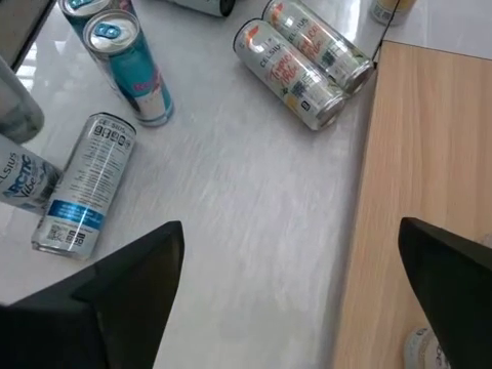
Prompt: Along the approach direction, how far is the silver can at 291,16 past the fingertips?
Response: 36.7 centimeters

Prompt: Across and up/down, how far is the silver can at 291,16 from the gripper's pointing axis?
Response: right 3.0 centimeters and up 10.5 centimeters

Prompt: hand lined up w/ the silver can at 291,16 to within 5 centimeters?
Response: no

